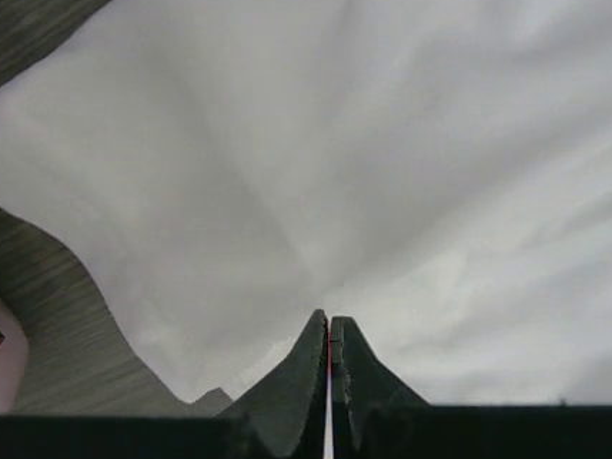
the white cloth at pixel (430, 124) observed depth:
17.0cm
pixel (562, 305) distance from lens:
18.8cm
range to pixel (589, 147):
16.5cm
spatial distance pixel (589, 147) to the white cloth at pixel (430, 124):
4.9cm
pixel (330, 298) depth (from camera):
20.3cm
